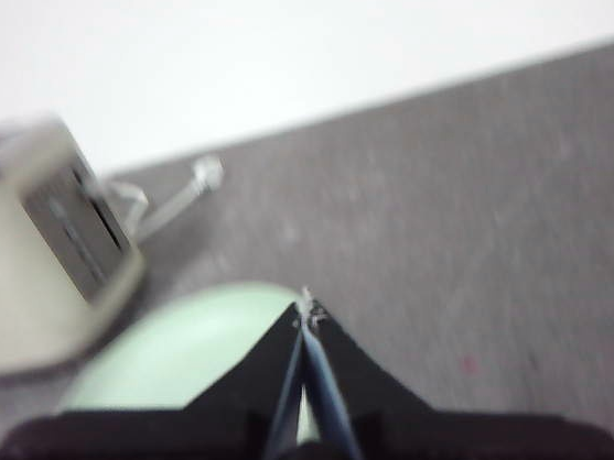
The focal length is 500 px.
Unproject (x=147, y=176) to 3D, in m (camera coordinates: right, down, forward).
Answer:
(-0.264, -0.089, 0.819)

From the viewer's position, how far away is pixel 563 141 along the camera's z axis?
0.499m

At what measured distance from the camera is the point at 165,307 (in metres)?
0.468

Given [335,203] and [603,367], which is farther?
[335,203]

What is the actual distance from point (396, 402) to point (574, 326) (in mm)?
272

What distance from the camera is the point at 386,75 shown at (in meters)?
0.739

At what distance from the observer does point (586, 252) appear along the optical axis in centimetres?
35.8

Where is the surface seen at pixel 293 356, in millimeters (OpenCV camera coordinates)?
(-3, 26, 102)

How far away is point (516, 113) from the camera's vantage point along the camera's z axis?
23.16 inches

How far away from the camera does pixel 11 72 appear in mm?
804

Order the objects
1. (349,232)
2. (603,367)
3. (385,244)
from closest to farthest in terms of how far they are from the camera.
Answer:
(603,367) < (385,244) < (349,232)

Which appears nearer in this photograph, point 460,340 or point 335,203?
point 460,340

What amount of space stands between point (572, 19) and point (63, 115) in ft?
2.599

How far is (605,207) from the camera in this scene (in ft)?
1.289

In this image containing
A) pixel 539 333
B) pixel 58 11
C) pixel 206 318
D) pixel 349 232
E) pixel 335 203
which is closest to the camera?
pixel 539 333

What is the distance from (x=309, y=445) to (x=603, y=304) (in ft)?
0.964

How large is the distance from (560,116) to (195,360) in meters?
0.459

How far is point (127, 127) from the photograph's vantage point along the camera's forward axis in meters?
0.838

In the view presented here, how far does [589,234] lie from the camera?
0.373m

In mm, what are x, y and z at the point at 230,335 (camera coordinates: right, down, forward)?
(-60, 83, 392)

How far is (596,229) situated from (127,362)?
1.215ft

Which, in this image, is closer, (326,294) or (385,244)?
(326,294)

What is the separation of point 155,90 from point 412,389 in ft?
2.167
